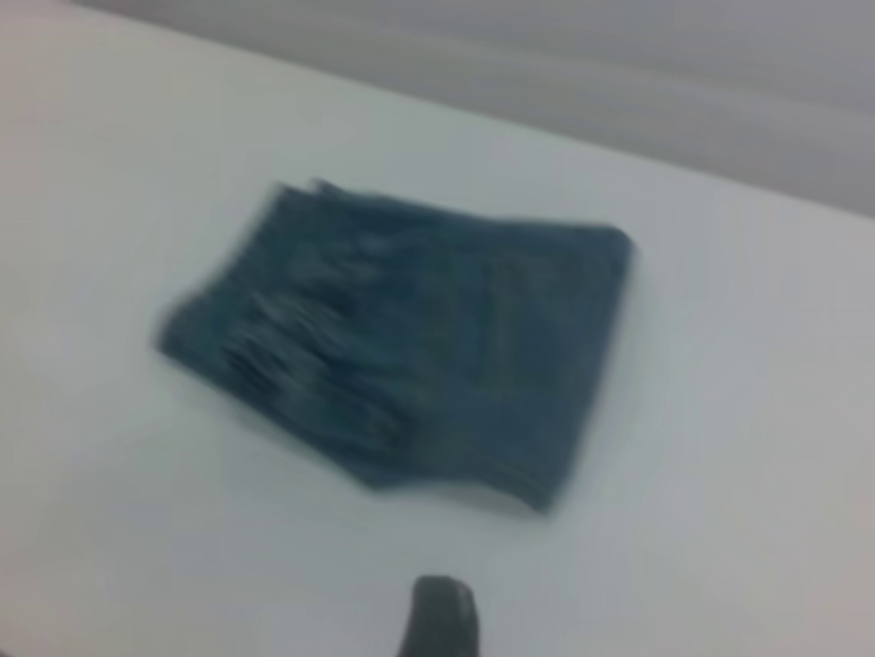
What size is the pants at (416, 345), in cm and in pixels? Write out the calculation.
Actual span: about 28.9 cm
Edge pixels: (177, 308), (600, 374)
Apparent span = sqrt((600 - 177)^2 + (374 - 308)^2) = 428 px
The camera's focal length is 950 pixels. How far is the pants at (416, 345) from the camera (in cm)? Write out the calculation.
Distance = focal length * actual span / apparent span = 950 * 28.9 / 428 = 64.1 cm
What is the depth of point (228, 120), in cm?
83.1
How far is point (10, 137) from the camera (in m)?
0.825
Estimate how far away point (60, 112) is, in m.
0.848
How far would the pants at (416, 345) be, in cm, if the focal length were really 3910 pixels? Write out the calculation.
Distance = focal length * actual span / apparent span = 3910 * 28.9 / 428 = 264.0 cm
